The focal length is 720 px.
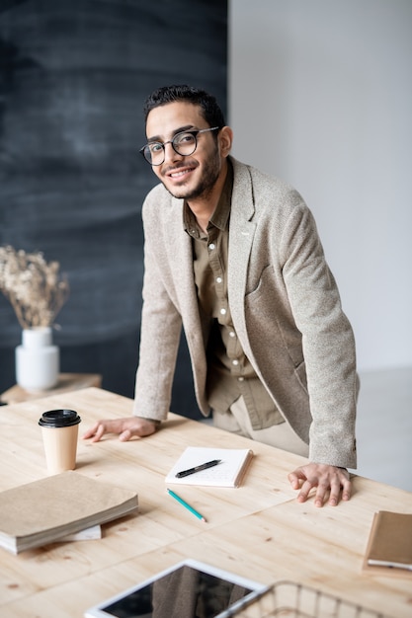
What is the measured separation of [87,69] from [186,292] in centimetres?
245

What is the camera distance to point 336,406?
5.46 ft

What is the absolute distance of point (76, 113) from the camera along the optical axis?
13.0ft

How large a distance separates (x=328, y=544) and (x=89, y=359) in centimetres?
308

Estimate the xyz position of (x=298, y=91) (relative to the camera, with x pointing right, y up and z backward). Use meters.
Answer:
(0.69, 1.62, -5.38)

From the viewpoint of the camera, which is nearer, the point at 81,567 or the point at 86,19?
the point at 81,567

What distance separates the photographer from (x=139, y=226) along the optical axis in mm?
4199

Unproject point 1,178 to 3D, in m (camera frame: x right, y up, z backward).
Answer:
(-1.08, 0.69, -3.80)

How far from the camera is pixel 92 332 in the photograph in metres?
4.14

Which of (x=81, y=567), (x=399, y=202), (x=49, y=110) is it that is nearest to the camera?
(x=81, y=567)

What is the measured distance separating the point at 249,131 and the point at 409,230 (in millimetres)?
1776

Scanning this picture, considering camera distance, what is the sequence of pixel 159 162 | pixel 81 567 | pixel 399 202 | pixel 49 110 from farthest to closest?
pixel 399 202 > pixel 49 110 > pixel 159 162 > pixel 81 567

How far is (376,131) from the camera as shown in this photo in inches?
227

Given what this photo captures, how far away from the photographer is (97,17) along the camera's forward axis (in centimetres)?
398

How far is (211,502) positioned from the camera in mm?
1374

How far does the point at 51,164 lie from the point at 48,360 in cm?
111

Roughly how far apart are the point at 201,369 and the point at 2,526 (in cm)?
99

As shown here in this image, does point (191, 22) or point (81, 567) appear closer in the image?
point (81, 567)

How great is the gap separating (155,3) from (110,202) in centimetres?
117

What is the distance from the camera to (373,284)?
234 inches

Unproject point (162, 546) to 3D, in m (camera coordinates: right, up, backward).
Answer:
(-0.07, -0.39, -1.18)

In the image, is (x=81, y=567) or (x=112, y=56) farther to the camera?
(x=112, y=56)

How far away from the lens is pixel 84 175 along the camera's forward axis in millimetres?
4023
